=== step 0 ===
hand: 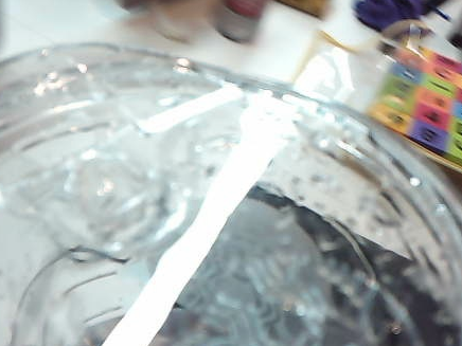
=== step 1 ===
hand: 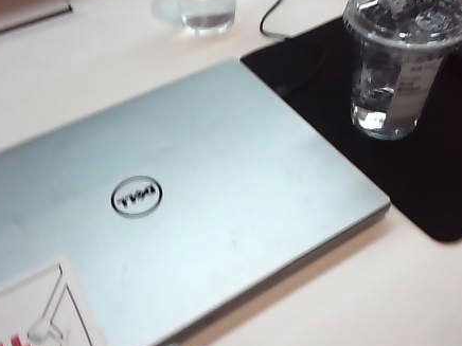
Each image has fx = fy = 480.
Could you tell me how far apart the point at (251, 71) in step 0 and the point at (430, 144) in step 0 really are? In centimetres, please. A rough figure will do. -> 29cm
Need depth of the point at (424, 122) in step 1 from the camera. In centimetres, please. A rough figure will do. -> 44cm
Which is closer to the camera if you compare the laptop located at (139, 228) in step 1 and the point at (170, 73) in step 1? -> The laptop located at (139, 228) in step 1
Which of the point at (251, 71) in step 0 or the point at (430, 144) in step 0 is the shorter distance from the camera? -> The point at (430, 144) in step 0
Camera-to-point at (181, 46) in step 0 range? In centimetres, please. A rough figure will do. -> 74cm
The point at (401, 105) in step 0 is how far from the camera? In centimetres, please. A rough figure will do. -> 64cm
